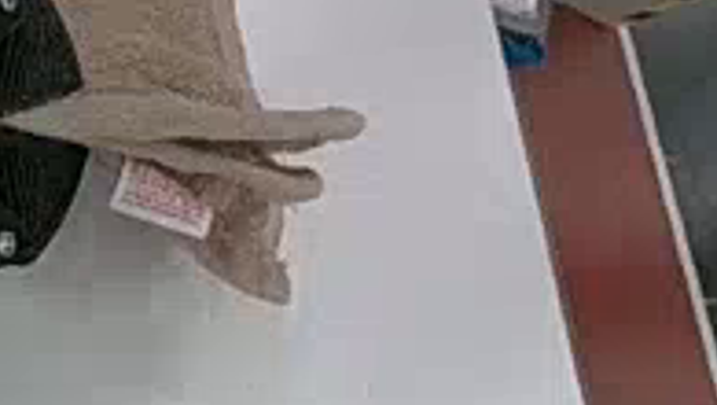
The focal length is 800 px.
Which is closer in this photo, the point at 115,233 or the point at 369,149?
the point at 115,233

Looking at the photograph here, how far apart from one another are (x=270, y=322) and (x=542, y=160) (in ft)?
6.687

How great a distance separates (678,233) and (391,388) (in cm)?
271.4

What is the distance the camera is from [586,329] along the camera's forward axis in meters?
2.147

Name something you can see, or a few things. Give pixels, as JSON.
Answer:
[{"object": "white tag", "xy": [163, 196]}]

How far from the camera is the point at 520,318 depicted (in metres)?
0.409

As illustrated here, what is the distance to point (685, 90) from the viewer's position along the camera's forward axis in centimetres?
336.2

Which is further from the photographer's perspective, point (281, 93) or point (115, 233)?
point (281, 93)

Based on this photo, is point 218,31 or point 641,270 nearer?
point 218,31

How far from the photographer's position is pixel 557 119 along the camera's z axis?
2396mm

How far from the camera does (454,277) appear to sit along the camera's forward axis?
37.8 cm

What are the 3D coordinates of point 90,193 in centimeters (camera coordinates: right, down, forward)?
(-8.4, -0.3, 24.9)

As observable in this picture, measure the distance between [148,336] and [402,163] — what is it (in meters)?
0.157

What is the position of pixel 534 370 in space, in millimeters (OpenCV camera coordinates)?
(87, 81, 405)

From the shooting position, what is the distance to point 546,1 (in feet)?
7.220

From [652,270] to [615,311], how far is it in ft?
1.147

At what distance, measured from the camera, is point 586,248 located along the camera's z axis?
7.496 ft

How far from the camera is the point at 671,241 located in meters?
2.758
